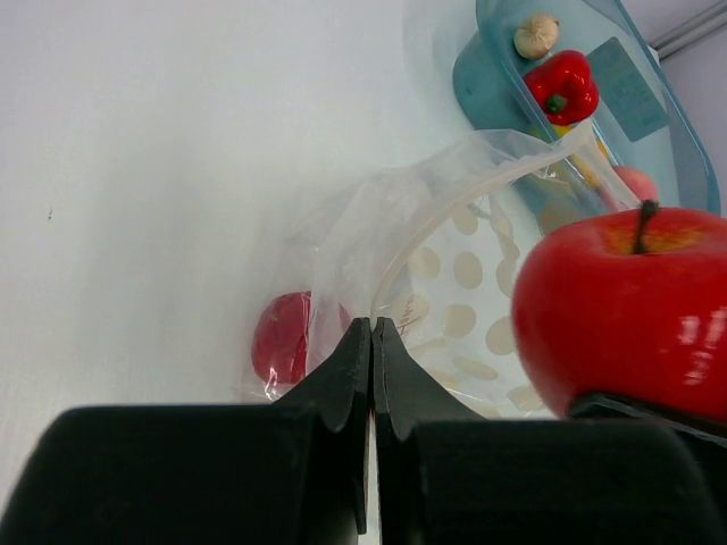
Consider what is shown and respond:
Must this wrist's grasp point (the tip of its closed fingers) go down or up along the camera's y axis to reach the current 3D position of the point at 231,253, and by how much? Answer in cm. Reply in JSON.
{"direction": "up", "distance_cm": 3.2}

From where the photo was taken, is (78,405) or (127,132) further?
(127,132)

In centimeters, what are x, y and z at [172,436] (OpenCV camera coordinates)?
(-1.5, 1.2, 3.3)

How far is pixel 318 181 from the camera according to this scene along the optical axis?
348mm

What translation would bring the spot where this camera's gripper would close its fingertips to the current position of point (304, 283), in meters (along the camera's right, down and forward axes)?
(-0.048, -0.012, 0.176)

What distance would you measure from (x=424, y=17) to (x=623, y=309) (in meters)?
0.430

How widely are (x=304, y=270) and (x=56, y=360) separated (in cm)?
16.0

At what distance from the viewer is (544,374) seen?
0.411ft

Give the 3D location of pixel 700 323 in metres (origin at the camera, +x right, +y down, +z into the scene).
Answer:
(0.077, 0.012, 0.102)

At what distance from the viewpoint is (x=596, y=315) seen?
112mm

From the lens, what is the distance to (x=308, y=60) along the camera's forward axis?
0.365m

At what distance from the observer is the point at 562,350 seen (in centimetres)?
11.8

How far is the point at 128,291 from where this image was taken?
0.267m

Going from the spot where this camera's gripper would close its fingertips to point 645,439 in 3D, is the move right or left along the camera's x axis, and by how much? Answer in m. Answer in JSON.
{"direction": "right", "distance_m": 0.020}

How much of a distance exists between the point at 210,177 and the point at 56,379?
0.154 m

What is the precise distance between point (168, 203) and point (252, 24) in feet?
0.542

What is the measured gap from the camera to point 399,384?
91mm

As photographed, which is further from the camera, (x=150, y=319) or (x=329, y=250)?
(x=329, y=250)

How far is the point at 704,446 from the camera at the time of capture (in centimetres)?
9.6

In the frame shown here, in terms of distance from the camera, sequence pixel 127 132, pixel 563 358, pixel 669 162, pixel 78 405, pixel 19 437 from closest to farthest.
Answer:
1. pixel 563 358
2. pixel 19 437
3. pixel 78 405
4. pixel 127 132
5. pixel 669 162

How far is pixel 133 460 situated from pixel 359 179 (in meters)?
0.347

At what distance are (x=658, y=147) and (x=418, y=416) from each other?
609 mm

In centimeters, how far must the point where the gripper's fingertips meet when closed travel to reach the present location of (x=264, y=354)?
16.2

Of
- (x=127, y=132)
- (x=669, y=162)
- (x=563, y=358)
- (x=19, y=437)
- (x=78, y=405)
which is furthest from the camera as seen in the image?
(x=669, y=162)

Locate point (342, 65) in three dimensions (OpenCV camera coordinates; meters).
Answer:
(-0.023, -0.180, 0.381)

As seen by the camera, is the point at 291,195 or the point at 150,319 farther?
the point at 291,195

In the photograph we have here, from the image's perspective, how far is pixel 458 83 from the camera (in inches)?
17.23
